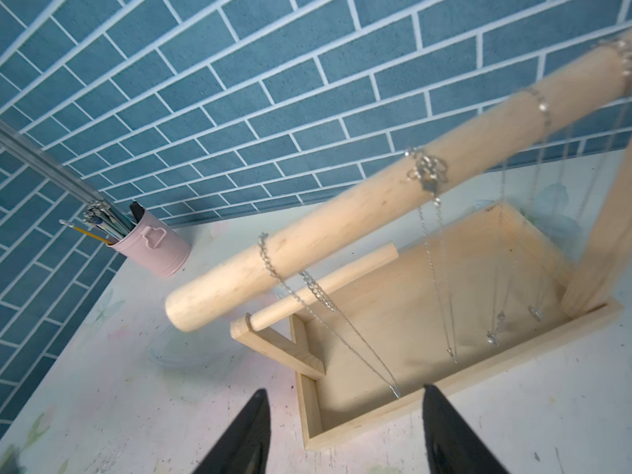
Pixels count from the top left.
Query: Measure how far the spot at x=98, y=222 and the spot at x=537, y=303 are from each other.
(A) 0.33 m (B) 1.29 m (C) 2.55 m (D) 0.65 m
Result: D
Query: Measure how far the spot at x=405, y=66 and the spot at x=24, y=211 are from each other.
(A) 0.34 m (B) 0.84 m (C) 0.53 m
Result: B
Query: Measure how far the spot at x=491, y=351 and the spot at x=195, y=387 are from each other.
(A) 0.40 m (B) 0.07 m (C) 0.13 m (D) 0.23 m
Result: A
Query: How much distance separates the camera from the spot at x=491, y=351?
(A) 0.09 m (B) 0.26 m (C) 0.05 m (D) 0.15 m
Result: B
